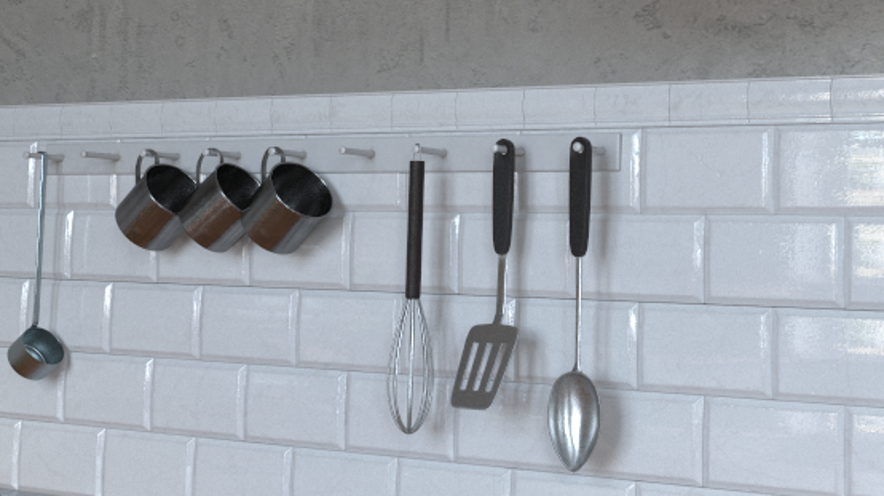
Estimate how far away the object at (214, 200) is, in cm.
217.9
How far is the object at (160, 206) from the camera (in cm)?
223.6
